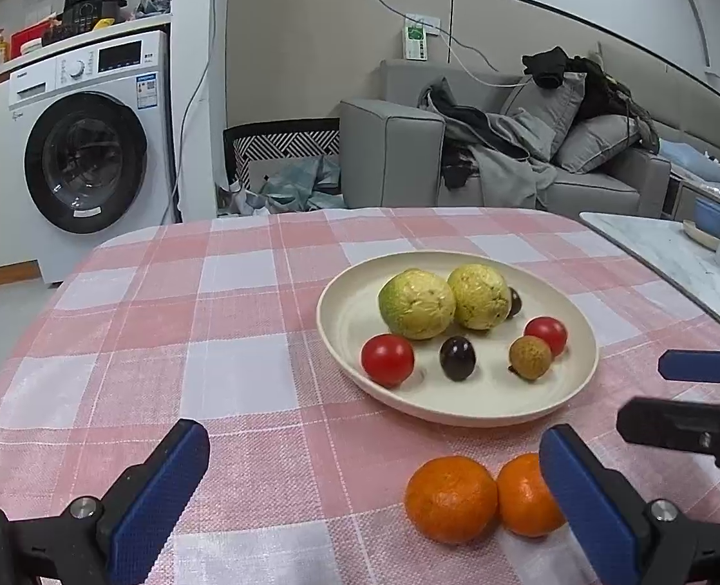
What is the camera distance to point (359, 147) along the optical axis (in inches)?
53.14

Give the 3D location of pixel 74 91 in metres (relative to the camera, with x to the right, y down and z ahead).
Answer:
(-0.895, -0.638, 0.877)

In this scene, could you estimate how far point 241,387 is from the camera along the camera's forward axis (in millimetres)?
231

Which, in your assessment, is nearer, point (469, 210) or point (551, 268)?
point (551, 268)

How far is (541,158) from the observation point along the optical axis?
1.26 m

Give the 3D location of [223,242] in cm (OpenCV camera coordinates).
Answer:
(-15.2, -5.7, 42.1)

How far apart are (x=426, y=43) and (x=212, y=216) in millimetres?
1225

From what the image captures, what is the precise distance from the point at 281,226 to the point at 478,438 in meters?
0.34

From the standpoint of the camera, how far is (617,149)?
53.40 inches

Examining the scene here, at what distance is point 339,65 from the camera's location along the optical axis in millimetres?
1567

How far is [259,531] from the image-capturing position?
15.0 cm

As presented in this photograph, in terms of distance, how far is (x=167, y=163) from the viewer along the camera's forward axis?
1.13m

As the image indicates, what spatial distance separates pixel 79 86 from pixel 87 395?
120.1cm

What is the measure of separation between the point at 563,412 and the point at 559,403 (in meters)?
0.04

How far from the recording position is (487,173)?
3.789 feet

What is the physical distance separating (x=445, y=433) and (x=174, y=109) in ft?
4.10

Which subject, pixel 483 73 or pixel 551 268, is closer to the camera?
pixel 551 268

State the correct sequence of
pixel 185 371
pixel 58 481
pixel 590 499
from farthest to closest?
pixel 185 371 → pixel 58 481 → pixel 590 499

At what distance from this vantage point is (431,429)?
0.21 meters

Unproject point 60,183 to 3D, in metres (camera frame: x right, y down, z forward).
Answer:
(-1.025, -0.385, 1.034)

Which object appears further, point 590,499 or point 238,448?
point 238,448

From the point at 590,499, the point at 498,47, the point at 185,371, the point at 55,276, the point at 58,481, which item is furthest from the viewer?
the point at 498,47
